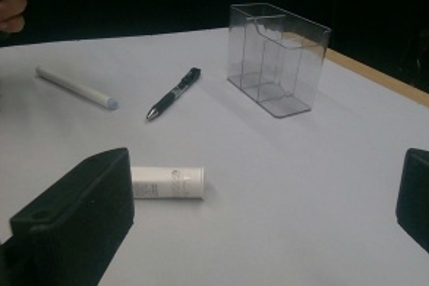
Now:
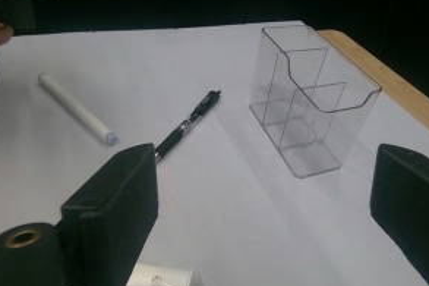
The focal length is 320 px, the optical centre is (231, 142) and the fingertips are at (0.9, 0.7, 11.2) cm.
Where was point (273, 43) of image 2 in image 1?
[241, 14]
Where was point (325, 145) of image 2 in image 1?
[295, 97]
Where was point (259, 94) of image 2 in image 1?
[234, 70]
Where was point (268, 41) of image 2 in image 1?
[237, 15]
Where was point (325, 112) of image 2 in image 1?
[290, 48]
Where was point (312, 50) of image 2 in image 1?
[275, 18]
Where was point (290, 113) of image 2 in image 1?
[261, 80]
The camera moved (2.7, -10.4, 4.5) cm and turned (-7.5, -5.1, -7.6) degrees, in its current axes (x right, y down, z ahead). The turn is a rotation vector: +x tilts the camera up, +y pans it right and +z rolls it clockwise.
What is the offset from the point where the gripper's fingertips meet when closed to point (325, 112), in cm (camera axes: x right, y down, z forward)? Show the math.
Match in image 1: (290, 48)
Lens distortion: small
Without the rotation = (290, 48) rotated by (7.5, 5.1, 7.6) degrees = (339, 9)
Parallax in y = 9 - 112 = -103 px
Pixels from centre = 9 - 142 = -133 px
Depth = (focal length × move down - pixels from centre × move ahead) / parallax = (320 × (-10.4) - (-133) × 4.5) / (-103) = (-3328 - (-598.5)) / (-103) = -2729.5 / (-103) = 26.5 cm
Right of the camera = (x - centre x) × depth / focal length = (325 - 231) × 26.5 / 320 = 7.8 cm
Down from the camera = (y - centre y) × depth / focal length = (112 - 142) × 26.5 / 320 = -2.5 cm
Offset = (right, down, depth) - fingertips = (7.8, -2.5, 26.5) - (0.9, 0.7, 11.2) = (6.9, -3.2, 15.3) cm
Between the fingers? no
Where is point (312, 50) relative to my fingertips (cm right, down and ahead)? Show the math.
Match in image 1: (275, 18)
Lens distortion: small
Without the rotation = (275, 18) rotated by (7.5, 5.1, 7.6) degrees = (329, -26)
Parallax in y = -26 - 50 = -76 px
Pixels from centre = -26 - 142 = -168 px
Depth = (focal length × move down - pixels from centre × move ahead) / parallax = (320 × (-10.4) - (-168) × 4.5) / (-76) = (-3328 - (-756)) / (-76) = -2572 / (-76) = 33.8 cm
Right of the camera = (x - centre x) × depth / focal length = (312 - 231) × 33.8 / 320 = 8.6 cm
Down from the camera = (y - centre y) × depth / focal length = (50 - 142) × 33.8 / 320 = -9.7 cm
Offset = (right, down, depth) - fingertips = (8.6, -9.7, 33.8) - (0.9, 0.7, 11.2) = (7.7, -10.4, 22.6) cm
Between the fingers? no
